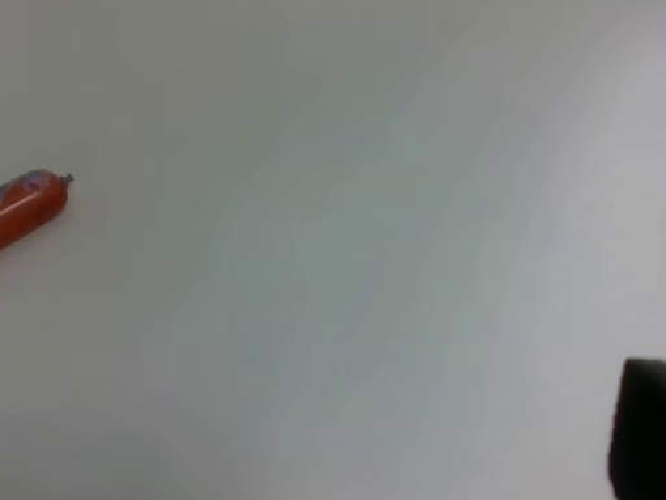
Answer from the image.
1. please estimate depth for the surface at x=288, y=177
Around 481 mm
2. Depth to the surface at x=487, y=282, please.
Around 441 mm
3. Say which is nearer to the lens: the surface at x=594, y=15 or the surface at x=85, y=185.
The surface at x=85, y=185
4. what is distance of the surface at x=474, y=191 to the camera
Around 476 mm
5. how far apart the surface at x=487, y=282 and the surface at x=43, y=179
Around 253 mm
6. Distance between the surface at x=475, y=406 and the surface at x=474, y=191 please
Around 136 mm
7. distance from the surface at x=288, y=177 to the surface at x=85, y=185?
Around 120 mm
